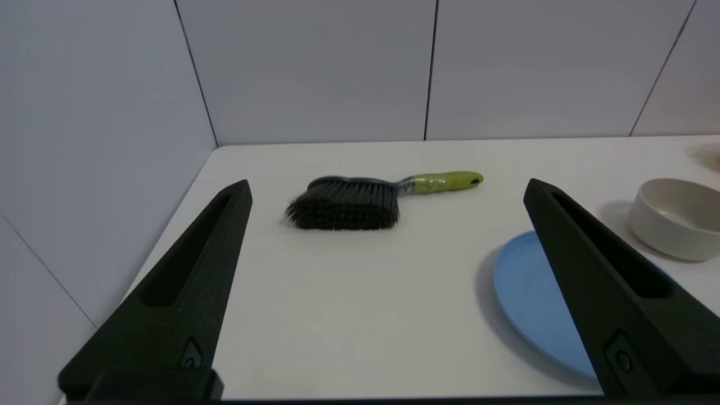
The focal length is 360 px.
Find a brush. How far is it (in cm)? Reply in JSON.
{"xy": [346, 203], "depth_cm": 48.0}
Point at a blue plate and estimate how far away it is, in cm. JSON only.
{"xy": [529, 293], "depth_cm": 40.7}
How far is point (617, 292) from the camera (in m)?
0.077
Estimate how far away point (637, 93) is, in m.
0.663
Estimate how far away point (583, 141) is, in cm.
69.7
